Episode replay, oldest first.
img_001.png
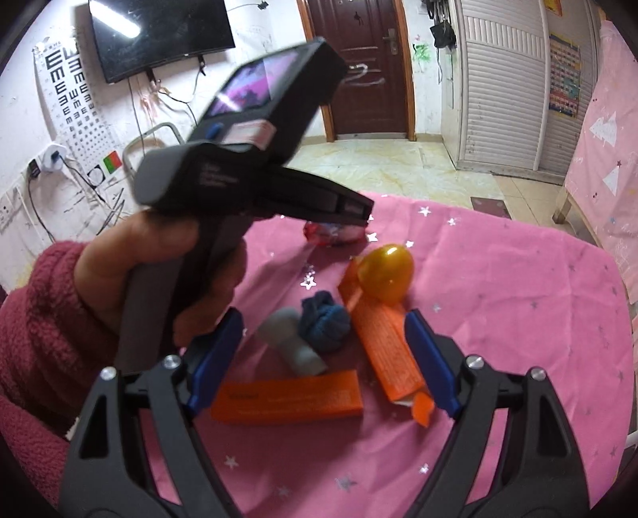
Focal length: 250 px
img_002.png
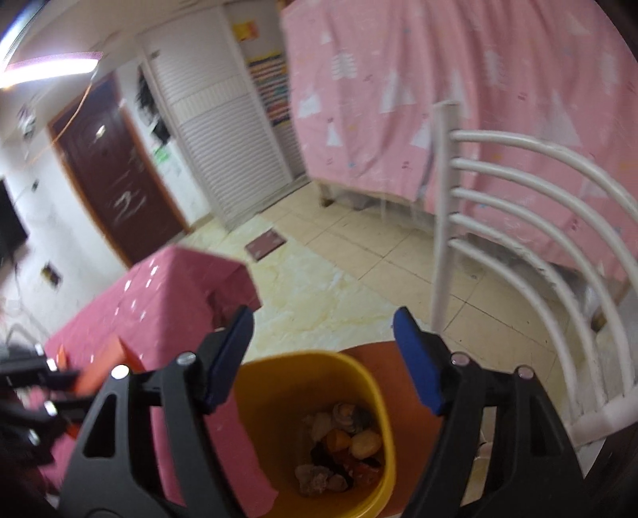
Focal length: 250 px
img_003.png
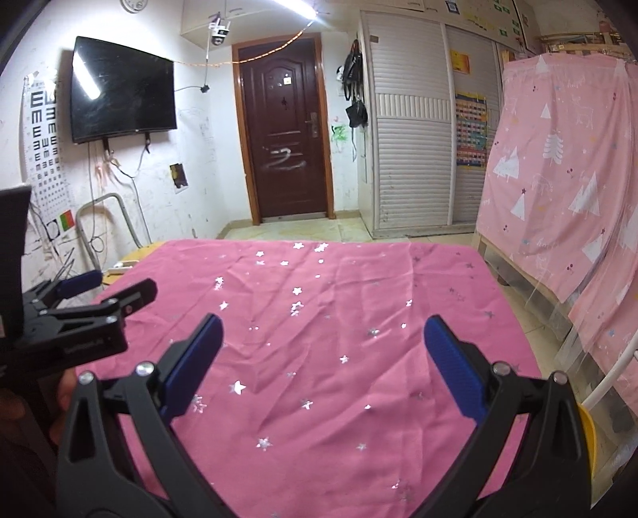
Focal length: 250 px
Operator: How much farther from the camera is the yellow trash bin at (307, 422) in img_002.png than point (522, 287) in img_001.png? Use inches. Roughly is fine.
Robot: 8 inches
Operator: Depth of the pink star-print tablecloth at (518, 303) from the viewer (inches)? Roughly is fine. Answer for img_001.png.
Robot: 6 inches
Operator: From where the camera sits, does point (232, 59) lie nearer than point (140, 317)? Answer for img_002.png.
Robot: no
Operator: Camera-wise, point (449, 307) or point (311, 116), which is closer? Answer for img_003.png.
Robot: point (449, 307)
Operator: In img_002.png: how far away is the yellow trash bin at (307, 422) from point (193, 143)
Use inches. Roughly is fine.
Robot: 76 inches
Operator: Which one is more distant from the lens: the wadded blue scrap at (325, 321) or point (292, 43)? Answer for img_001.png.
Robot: point (292, 43)
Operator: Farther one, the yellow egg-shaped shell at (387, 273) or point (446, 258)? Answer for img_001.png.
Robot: point (446, 258)
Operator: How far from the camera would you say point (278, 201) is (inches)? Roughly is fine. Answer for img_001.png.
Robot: 4 inches
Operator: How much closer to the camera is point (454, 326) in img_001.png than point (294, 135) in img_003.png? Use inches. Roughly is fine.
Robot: 84 inches
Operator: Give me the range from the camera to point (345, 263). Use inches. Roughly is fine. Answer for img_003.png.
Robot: 13 inches
